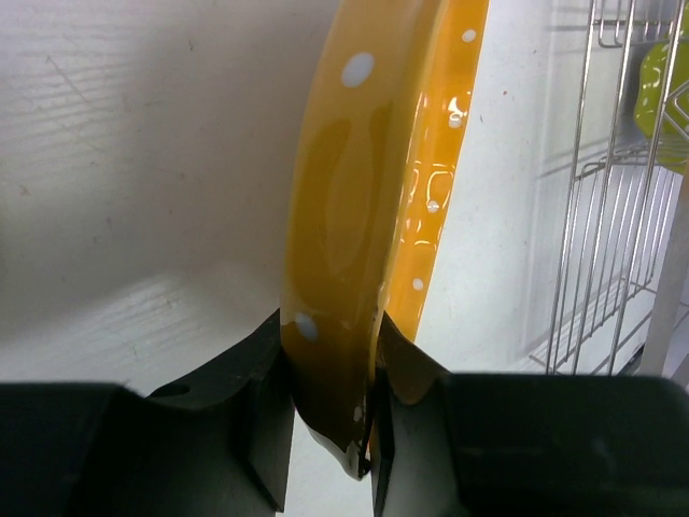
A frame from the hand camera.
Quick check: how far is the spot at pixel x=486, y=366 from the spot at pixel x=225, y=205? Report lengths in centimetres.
approx 28.2 cm
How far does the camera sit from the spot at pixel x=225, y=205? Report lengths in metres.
Approximately 0.175 m.
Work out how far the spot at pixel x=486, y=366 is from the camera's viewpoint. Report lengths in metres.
0.367 m or so.
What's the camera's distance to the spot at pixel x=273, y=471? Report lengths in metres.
0.093 m or so.
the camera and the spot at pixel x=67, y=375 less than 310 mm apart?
Yes.
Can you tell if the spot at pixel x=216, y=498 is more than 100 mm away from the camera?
No.
